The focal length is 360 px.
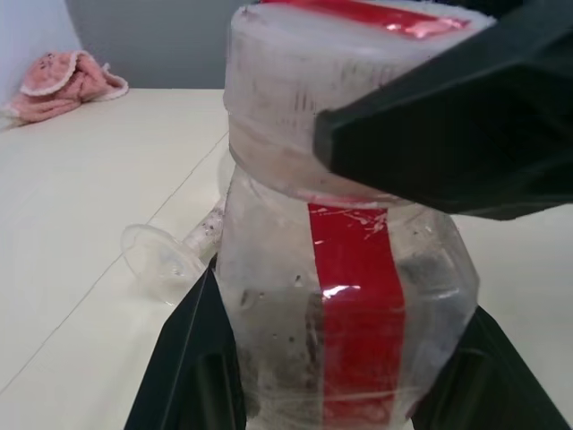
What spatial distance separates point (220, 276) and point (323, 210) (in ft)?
0.074

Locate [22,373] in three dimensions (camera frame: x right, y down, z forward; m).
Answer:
(-0.153, 0.090, 0.203)

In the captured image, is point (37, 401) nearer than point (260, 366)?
No

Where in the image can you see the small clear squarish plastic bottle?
(345, 296)

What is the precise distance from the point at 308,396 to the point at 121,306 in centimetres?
21.2

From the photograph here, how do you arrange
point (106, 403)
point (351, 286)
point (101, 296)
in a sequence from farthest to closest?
point (101, 296), point (106, 403), point (351, 286)

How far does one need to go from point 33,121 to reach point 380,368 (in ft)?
2.174

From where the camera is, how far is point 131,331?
22.1 cm

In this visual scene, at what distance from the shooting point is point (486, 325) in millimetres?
62

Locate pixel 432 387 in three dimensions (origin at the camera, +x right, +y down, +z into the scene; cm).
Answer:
(2.6, 3.0, 6.2)

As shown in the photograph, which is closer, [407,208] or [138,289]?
[407,208]

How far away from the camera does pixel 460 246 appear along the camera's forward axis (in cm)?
6.5

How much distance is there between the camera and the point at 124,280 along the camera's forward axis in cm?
25.6

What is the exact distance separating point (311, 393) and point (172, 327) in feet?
0.088

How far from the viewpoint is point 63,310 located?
0.238 meters

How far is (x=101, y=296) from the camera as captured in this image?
0.806ft

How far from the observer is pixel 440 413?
0.062 meters

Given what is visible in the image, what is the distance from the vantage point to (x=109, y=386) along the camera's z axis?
0.193 metres
